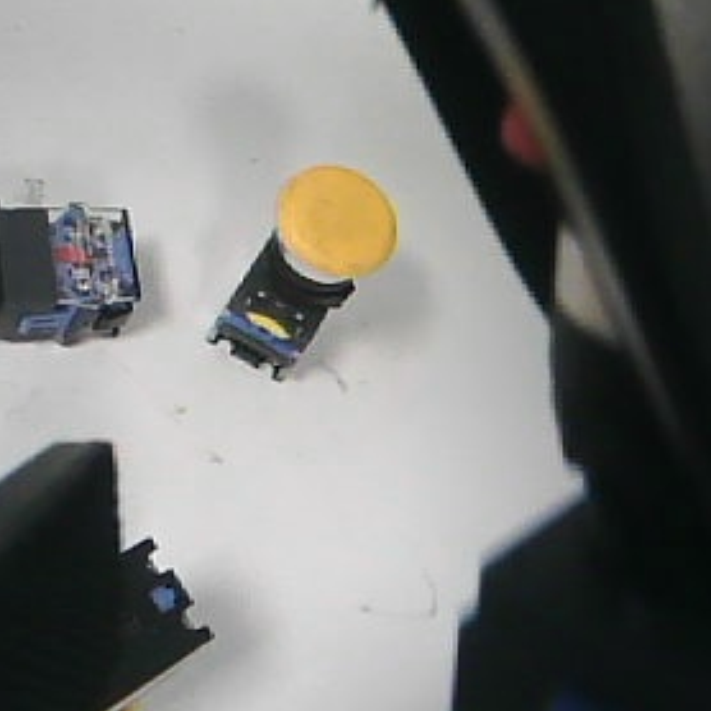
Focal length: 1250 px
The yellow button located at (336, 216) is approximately 36 mm in width.
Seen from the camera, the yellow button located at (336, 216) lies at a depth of 372 mm.
